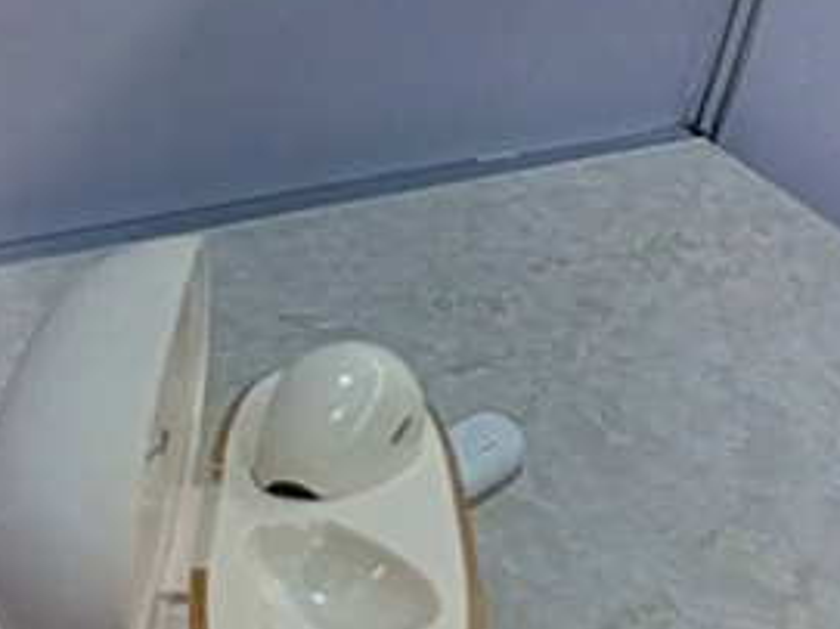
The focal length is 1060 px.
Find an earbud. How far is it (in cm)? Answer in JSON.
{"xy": [345, 410], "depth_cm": 9.1}
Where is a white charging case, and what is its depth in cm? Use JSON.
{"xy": [333, 621], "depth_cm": 7.7}
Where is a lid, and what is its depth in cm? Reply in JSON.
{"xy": [91, 450], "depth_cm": 7.7}
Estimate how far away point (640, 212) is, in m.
0.82
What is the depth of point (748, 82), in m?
0.99
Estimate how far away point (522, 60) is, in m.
0.85
